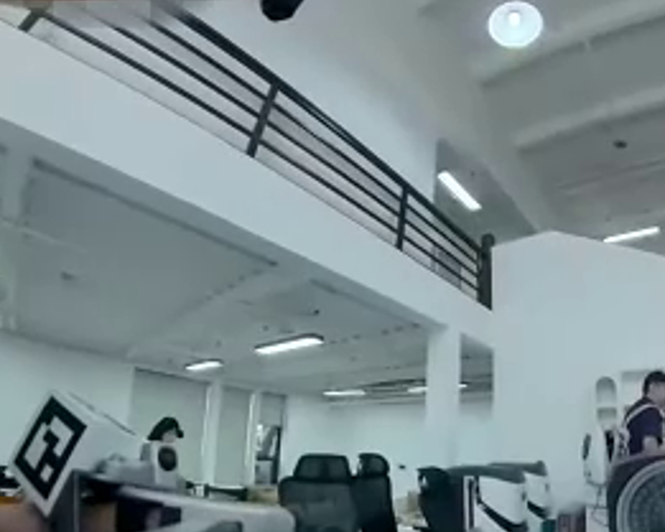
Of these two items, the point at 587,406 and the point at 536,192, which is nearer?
the point at 587,406

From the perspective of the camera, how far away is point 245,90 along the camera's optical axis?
9.572ft

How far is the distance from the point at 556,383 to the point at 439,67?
169.39 inches

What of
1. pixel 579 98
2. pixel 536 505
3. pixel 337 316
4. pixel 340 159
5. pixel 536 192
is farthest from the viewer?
pixel 536 192

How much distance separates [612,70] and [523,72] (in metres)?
1.325

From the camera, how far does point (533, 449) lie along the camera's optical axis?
3076 mm

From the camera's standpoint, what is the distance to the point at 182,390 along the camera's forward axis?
730.5 centimetres

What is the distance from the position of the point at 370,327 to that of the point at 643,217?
636.6 cm

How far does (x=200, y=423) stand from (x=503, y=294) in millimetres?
6240

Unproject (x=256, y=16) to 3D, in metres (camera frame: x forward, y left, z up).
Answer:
(3.252, 0.741, 2.123)

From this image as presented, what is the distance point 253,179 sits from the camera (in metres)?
2.516

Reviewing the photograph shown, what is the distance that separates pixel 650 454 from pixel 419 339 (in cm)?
421.5

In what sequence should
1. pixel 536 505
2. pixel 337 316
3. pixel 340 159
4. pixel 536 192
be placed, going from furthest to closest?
pixel 536 192
pixel 337 316
pixel 340 159
pixel 536 505

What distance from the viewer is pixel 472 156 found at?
5131 millimetres

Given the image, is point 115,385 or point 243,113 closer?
point 243,113

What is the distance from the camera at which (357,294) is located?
3.095 metres

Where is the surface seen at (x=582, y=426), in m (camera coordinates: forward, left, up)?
(2.781, -2.243, -1.436)

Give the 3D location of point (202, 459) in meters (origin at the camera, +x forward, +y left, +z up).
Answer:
(7.156, 2.744, -3.634)

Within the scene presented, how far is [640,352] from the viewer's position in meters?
2.646

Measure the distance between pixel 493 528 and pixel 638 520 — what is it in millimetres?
2199

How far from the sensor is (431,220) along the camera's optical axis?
4520 millimetres

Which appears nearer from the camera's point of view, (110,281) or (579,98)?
(110,281)

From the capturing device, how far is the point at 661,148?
199.20 inches
